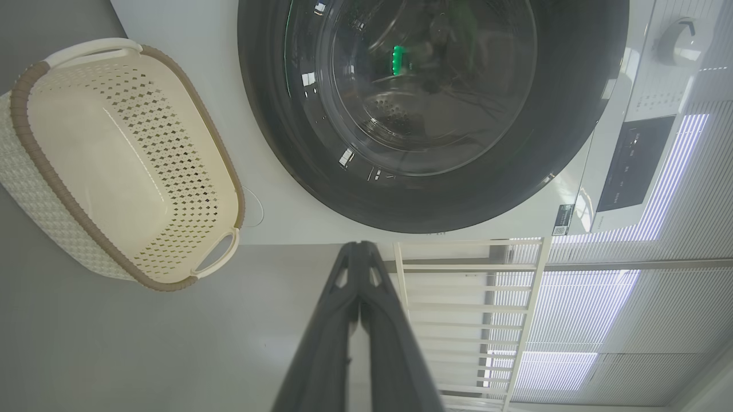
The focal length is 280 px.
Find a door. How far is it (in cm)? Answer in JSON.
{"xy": [275, 143], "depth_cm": 41.1}
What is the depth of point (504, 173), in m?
0.386
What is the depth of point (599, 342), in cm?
177.1
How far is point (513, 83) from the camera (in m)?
0.366
